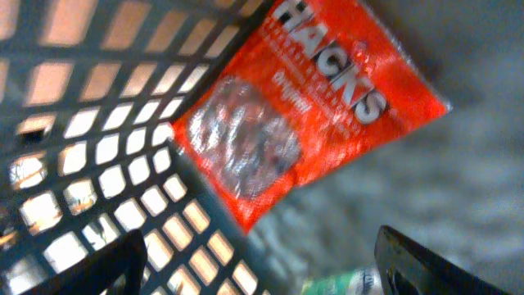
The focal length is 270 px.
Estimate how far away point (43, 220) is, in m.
0.166
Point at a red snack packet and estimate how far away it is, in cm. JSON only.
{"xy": [319, 93], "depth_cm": 16.4}
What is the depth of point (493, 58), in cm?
13.8
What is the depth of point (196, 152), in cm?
20.9
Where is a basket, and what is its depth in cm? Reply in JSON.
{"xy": [111, 62], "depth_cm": 13.0}
